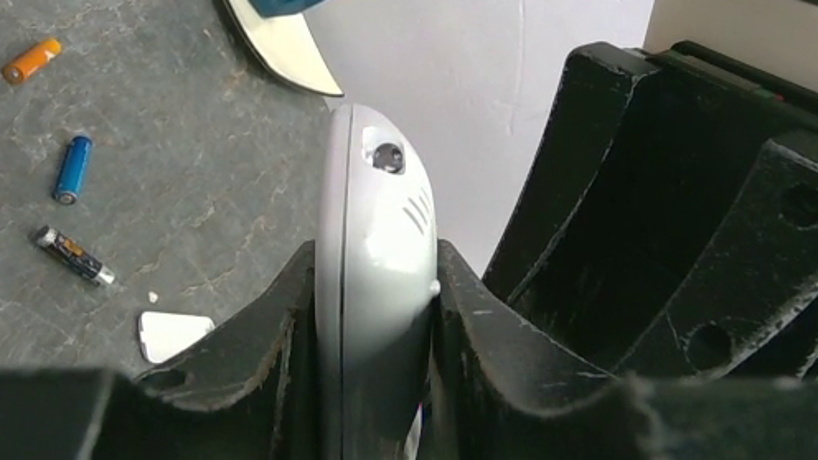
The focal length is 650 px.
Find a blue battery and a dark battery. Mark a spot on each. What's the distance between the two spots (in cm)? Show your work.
Blue battery: pixel (76, 157), depth ≈ 33.5 cm
Dark battery: pixel (51, 239), depth ≈ 29.7 cm
Offset in the image plane ≈ 4.0 cm
Depth offset = 33.5 - 29.7 = 3.8 cm
Straight-line distance = √(offset in the image plane² + depth offset²) = √(4.0² + 3.8²) = 5.5 cm
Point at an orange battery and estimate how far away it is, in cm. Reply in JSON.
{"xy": [14, 73], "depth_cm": 32.4}
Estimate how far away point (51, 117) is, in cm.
34.3
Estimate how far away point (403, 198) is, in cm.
10.7
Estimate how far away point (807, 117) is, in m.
0.131
